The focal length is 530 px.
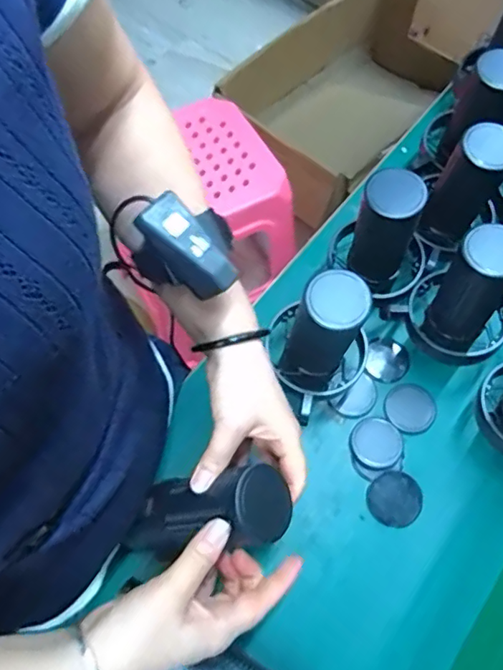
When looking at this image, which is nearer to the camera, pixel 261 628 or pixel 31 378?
pixel 31 378

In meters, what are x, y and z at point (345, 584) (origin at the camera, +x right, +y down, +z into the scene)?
(0.086, 0.229, 0.489)

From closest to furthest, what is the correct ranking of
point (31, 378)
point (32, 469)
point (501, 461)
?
point (31, 378), point (32, 469), point (501, 461)

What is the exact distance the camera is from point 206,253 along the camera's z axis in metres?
0.34

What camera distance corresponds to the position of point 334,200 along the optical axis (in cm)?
119.4

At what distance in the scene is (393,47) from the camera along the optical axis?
156.8 centimetres

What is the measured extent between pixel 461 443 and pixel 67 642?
39.9 cm

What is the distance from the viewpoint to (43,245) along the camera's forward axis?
187 millimetres

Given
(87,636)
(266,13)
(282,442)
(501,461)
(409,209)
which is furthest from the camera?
(266,13)

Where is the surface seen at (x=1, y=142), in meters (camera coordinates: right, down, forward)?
(-0.081, -0.063, 0.173)

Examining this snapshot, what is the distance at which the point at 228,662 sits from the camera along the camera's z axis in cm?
41.5

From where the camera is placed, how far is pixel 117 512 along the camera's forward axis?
1.244 feet

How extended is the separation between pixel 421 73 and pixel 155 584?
1.61m

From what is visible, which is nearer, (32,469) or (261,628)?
(32,469)

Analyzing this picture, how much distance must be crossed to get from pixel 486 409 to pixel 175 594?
0.33 m

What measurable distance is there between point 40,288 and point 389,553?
1.432ft

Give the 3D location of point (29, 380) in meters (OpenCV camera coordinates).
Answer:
(-0.083, 0.017, 0.199)

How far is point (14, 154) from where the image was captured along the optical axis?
0.18 meters

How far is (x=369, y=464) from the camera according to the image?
0.52 m

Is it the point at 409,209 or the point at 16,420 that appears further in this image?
the point at 409,209

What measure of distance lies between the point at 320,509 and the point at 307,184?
2.893 feet

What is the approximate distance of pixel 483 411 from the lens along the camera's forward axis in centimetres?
49.7

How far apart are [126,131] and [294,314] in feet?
0.82
